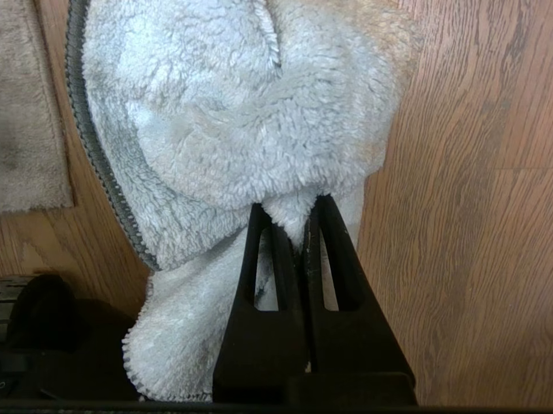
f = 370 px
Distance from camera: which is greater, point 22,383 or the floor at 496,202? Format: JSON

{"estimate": "floor at 496,202"}

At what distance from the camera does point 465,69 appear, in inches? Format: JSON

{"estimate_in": 15.7}

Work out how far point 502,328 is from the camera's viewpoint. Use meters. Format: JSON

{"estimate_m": 0.554}

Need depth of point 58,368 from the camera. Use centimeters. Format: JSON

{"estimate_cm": 34.8}

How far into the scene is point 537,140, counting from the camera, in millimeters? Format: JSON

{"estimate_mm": 436}

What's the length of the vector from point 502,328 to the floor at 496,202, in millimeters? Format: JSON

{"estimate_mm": 217}

